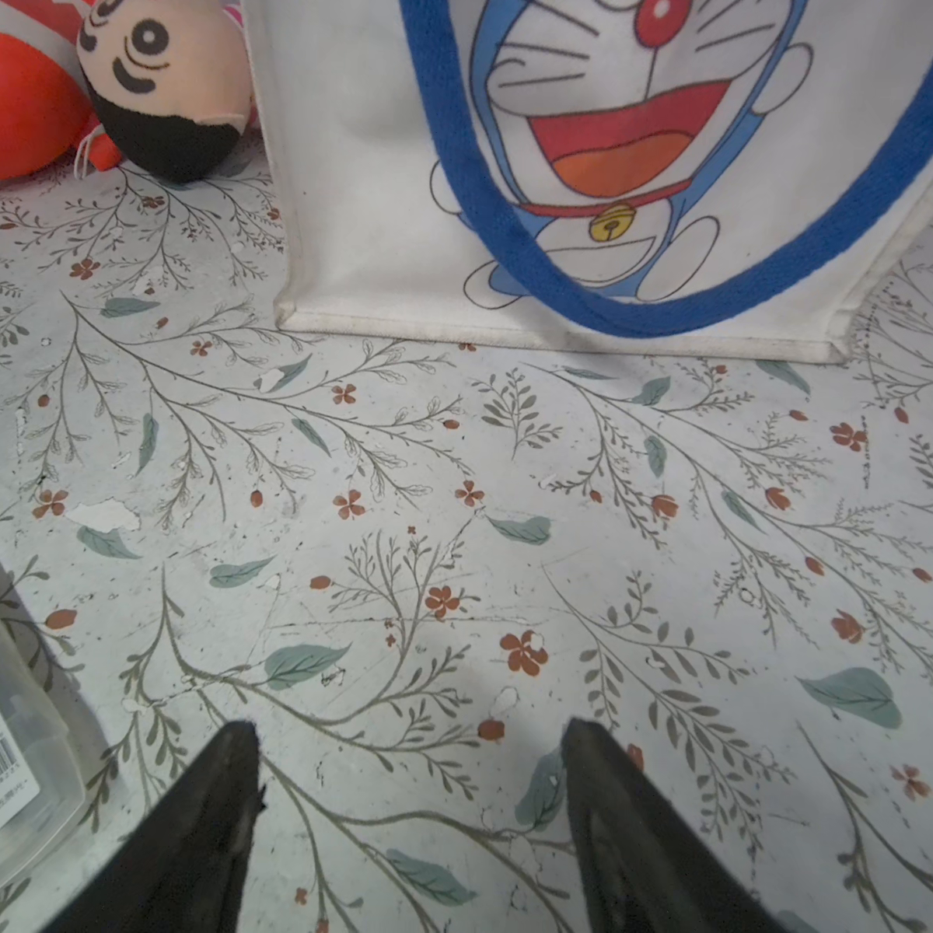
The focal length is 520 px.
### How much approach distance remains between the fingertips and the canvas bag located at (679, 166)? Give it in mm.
190 millimeters.

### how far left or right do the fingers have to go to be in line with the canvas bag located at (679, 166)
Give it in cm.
Right: 11.3 centimeters.

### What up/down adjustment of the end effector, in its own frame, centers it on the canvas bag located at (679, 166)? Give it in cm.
Up: 9.2 centimeters.

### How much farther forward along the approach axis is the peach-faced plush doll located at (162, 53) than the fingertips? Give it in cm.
32.5 centimeters.

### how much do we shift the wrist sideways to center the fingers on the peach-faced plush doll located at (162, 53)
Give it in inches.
Left: 6.2 inches.

